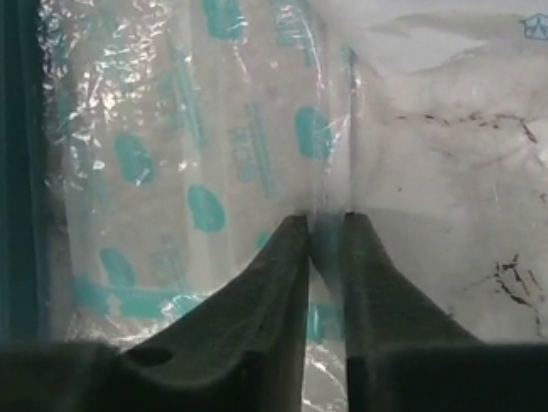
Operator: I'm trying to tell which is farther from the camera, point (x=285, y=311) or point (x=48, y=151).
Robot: Point (x=48, y=151)
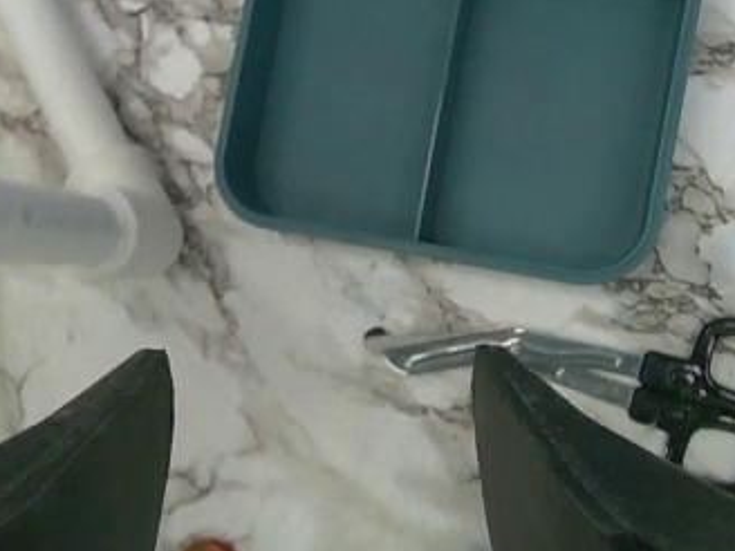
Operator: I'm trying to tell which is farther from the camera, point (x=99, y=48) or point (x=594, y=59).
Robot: Point (x=99, y=48)
